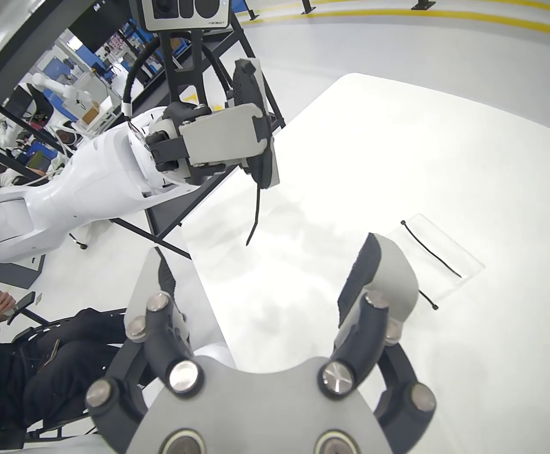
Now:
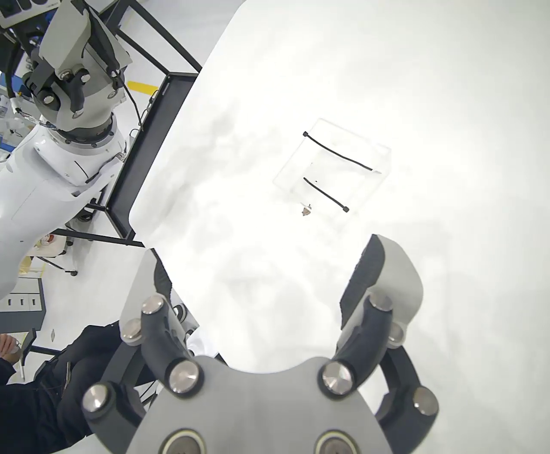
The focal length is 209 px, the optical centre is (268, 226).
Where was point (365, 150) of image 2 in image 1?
[449, 250]
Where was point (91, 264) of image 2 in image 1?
[103, 242]
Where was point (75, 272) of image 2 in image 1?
[85, 246]
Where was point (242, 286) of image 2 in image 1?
[292, 339]
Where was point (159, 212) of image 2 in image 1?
[217, 231]
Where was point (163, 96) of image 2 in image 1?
hidden
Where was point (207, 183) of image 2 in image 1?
[276, 223]
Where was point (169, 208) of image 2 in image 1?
[229, 231]
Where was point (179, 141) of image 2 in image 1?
hidden
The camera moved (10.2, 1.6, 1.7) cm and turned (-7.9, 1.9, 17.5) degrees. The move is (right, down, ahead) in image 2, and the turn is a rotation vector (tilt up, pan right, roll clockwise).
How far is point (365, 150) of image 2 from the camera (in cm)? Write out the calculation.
Same point in image 1: (449, 250)
Lens distortion: too large to triangulate
Estimated depth ≈ 24.7 cm
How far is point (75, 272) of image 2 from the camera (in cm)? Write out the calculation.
Same point in image 1: (85, 246)
Lens distortion: too large to triangulate
Estimated depth ≈ 193.6 cm
